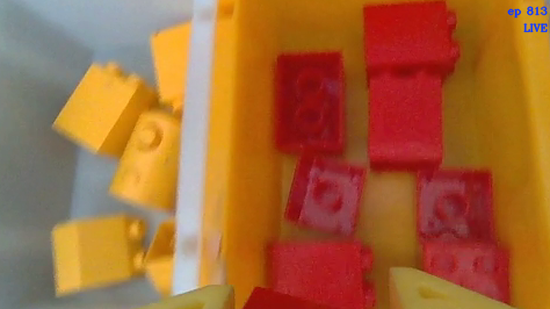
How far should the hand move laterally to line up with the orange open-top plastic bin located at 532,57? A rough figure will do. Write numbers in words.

Right eight centimetres.

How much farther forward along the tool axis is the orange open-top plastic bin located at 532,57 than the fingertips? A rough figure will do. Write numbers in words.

Eight centimetres.

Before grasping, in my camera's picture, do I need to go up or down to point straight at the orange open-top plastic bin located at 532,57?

Up.

